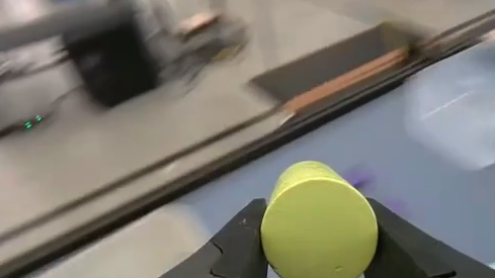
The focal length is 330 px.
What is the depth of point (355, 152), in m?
0.466
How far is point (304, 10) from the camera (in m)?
3.243
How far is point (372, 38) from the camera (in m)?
2.661
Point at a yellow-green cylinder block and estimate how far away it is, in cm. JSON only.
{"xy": [320, 225], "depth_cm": 8.4}
